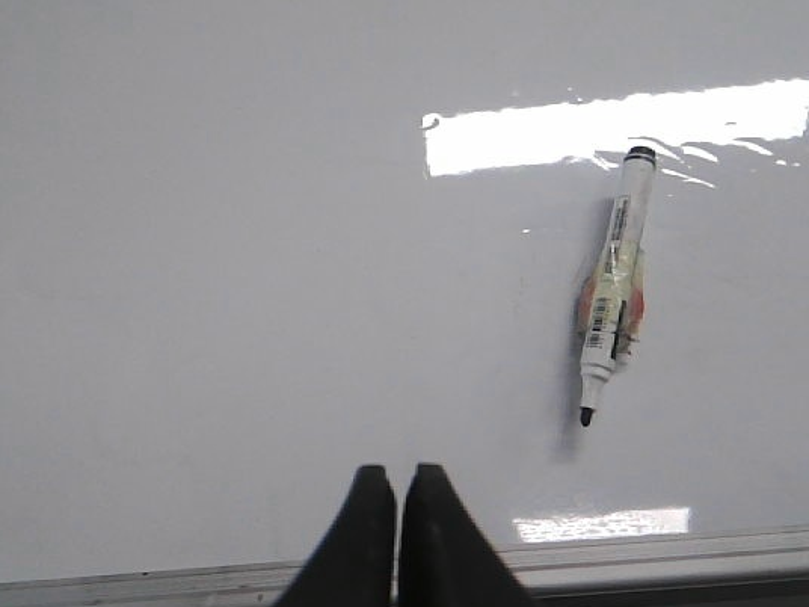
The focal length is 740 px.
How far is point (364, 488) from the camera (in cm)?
10.5
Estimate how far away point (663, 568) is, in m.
0.31
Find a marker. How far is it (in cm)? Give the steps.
Position in the image: (612, 302)
Endpoints: (586, 284), (641, 289)
Apparent size = √((641 - 586)² + (289 - 284)²) = 55 px
True size ≈ 2.5 cm
Distance = focal length × true size / apparent size = 740 × 2.5 / 55 = 33.6 cm
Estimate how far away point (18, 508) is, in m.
0.32
